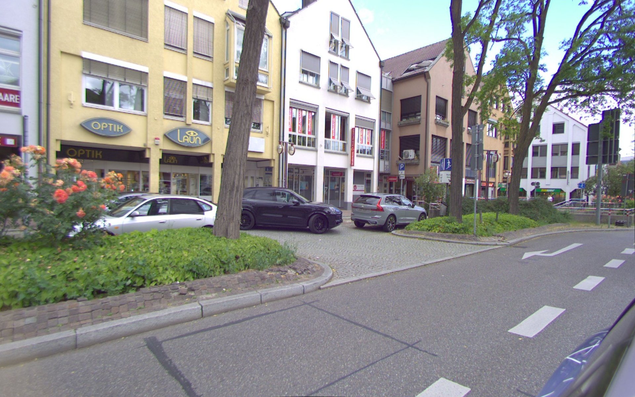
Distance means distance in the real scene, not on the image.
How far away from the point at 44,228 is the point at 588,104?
2552cm

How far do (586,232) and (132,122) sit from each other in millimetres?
21080

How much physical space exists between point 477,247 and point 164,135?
47.8ft

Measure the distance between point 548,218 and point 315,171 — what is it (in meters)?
13.9

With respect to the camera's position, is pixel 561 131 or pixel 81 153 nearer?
pixel 81 153

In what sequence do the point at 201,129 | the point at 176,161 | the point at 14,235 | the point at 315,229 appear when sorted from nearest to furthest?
the point at 14,235 → the point at 315,229 → the point at 201,129 → the point at 176,161

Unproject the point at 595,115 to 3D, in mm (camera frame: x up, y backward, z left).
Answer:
(4373, -18809, -16182)

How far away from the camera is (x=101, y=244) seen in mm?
4913

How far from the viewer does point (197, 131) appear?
17.1m

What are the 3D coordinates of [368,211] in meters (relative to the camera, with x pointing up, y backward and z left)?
(-0.70, -14.46, -2.43)

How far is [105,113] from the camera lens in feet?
47.9

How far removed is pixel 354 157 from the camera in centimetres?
2471

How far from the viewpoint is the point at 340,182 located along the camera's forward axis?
1106 inches

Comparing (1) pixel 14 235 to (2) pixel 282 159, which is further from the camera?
(2) pixel 282 159

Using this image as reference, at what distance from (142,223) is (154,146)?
29.3ft

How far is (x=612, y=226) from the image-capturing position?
16.8 m

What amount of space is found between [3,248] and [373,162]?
24.4m

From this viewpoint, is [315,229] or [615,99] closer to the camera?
[315,229]

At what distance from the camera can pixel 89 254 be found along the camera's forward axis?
4.45 m

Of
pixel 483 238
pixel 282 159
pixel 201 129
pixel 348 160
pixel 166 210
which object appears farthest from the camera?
pixel 348 160

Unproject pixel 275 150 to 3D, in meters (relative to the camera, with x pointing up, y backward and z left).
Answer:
(2.66, -20.42, 2.38)

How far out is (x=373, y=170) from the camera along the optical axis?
27.0 metres

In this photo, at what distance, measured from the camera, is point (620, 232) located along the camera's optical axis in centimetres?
1478
